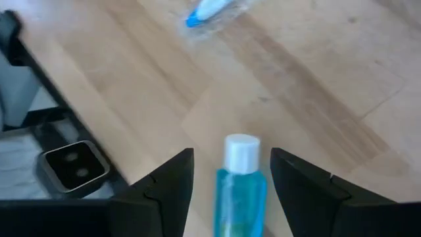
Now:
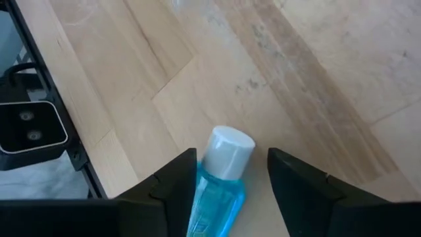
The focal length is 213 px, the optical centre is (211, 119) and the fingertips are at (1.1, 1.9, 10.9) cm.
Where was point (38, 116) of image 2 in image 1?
[80, 156]
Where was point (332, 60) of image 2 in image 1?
[322, 73]
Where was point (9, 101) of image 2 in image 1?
[53, 149]
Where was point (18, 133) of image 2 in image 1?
[69, 174]
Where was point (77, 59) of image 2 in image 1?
[103, 99]
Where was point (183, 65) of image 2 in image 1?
[201, 92]
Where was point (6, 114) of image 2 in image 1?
[56, 159]
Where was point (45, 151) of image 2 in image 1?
[92, 184]
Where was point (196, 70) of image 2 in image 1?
[213, 94]
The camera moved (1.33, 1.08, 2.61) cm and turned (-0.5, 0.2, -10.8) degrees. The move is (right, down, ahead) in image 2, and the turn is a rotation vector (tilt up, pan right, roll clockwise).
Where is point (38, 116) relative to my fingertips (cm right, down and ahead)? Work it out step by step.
In image 1: (80, 156)
Lens distortion: small
With the camera's turn undone = (80, 156) rotated by (0.5, -0.2, 10.8) degrees = (75, 129)
Parallax in x = 75 - 38 = 37 px
Pixels from centre = 75 - 211 = -136 px
Depth = (focal length · move right - pixels from centre · move ahead) / parallax = (213 · 1.33 - (-136) · 2.61) / 37 = (283.29 - (-354.96)) / 37 = 638.25 / 37 = 17.2 cm
Right of the camera ≈ -14.2 cm
Down from the camera ≈ -0.2 cm
From the fingertips = (right, down, depth) - fingertips = (-14.2, -0.2, 17.2) - (1.1, 1.9, 10.9) = (-15.3, -2.1, 6.3) cm
If I closed now, would that point be between the fingertips? no
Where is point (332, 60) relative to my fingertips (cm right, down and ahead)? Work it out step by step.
In image 1: (322, 73)
Lens distortion: small
With the camera's turn undone = (322, 73) rotated by (0.5, -0.2, 10.8) degrees = (328, 93)
Parallax in y = 93 - 60 = 33 px
Pixels from centre = 93 - 119 = -26 px
Depth = (focal length · move down - pixels from centre · move ahead) / parallax = (213 · 1.08 - (-26) · 2.61) / 33 = (230.04 - (-67.86)) / 33 = 297.9 / 33 = 9.0 cm
Right of the camera = (x - centre x) · depth / focal length = (332 - 211) · 9.0 / 213 = 5.1 cm
Down from the camera = (y - centre y) · depth / focal length = (60 - 119) · 9.0 / 213 = -2.5 cm
From the fingertips = (right, down, depth) - fingertips = (5.1, -2.5, 9.0) - (1.1, 1.9, 10.9) = (4.0, -4.4, -1.9) cm
If I closed now, would that point be between the fingertips? no
